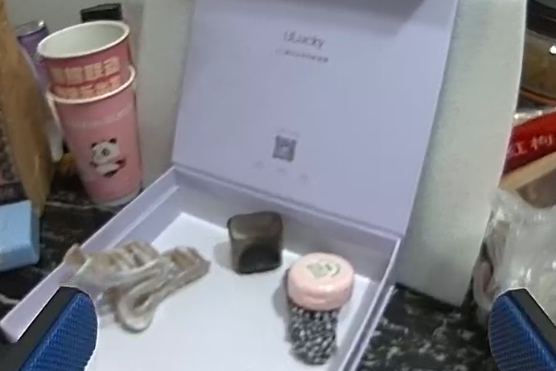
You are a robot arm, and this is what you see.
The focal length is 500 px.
If the box at <323, 14> had to go to where the round pink compact at <319, 282> is, what would the move be in the camera's left/right, up/down and forward/back directions?
a: left: 5 mm, up: 202 mm, back: 28 mm
b: left: 5 mm, down: 202 mm, back: 28 mm
Answer: b
Quick check: is the round pink compact too wide for fingers that open to 100 mm?
a: Yes
b: No
Answer: b
